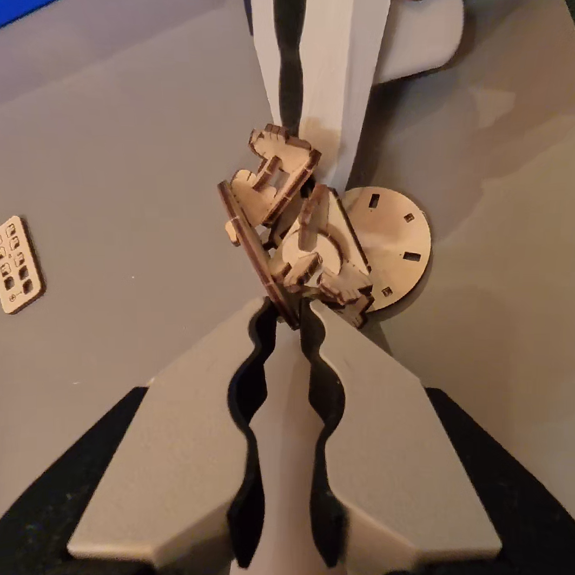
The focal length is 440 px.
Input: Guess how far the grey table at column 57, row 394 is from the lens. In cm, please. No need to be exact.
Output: 20
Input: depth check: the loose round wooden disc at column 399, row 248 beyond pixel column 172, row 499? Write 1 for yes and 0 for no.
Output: 1
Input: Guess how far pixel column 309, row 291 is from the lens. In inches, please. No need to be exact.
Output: 5
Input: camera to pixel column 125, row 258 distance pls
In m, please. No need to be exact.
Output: 0.22
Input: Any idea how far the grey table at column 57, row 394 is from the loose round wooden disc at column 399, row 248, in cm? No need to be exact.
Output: 17
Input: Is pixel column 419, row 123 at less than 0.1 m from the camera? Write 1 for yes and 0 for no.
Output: 0
